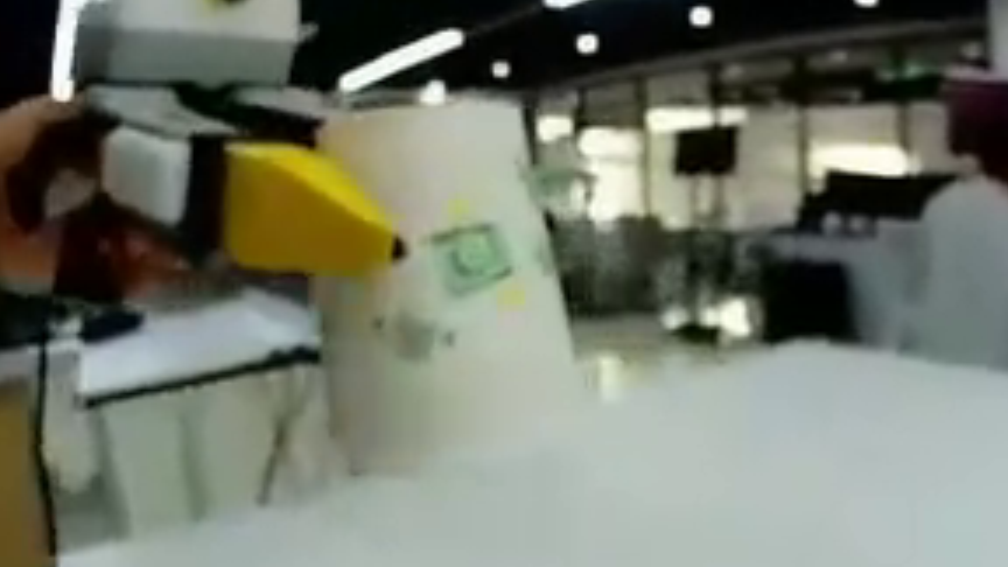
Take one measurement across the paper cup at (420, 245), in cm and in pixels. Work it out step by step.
Actual size ≈ 7.8 cm
Edge pixels: (387, 110), (470, 446)
Size in pixels = √((470 − 387)² + (446 − 110)²) = 346 px
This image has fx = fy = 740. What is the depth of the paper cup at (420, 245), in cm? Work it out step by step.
Depth = focal length × actual size ÷ size in pixels = 740 × 7.8 ÷ 346 = 16.7 cm
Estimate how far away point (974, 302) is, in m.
1.090
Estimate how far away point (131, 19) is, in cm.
18.5
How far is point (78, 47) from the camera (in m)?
0.195
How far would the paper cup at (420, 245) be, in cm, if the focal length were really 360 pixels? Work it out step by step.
Depth = focal length × actual size ÷ size in pixels = 360 × 7.8 ÷ 346 = 8.1 cm
